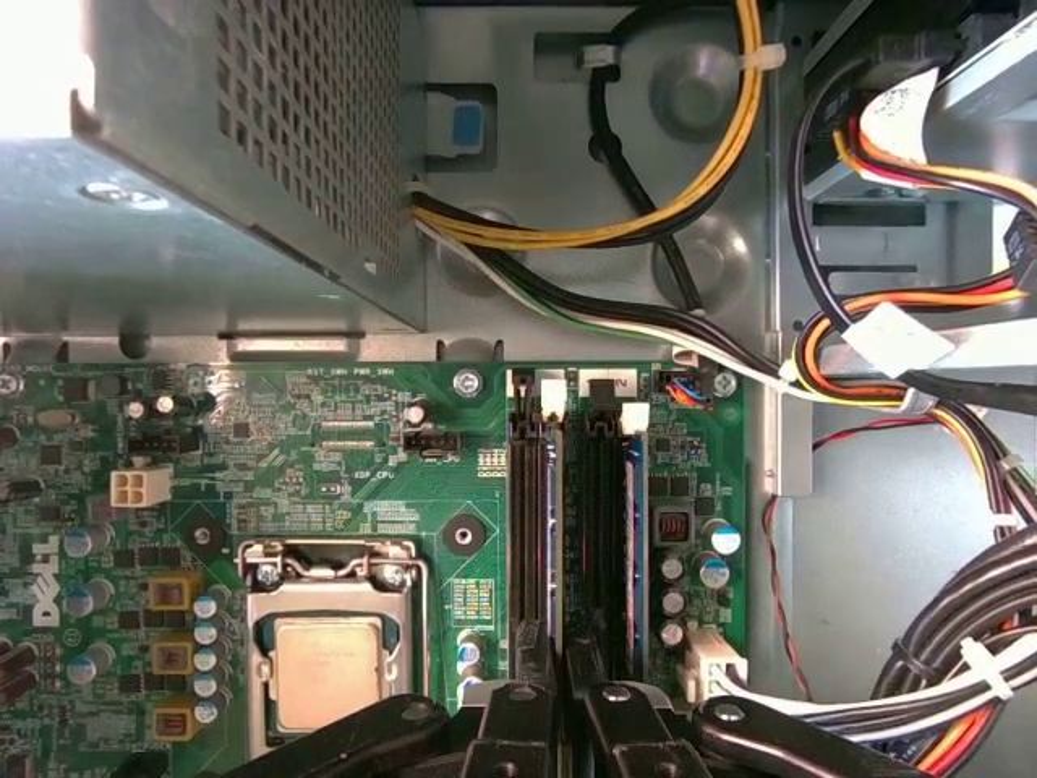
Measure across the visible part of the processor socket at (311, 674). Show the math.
Actual size: about 3.0 cm
Endpoints: (273, 674), (381, 674)
Apparent size = 381 - 273 = 108 px
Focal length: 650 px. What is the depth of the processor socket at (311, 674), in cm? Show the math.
Distance = focal length * actual size / apparent size = 650 * 3.0 / 108 = 18.1 cm
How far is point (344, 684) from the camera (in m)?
0.178
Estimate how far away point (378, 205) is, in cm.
12.9
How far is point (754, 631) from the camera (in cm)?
19.0
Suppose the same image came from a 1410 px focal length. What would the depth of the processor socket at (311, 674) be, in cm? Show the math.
Distance = focal length * actual size / apparent size = 1410 * 3.0 / 108 = 39.2 cm
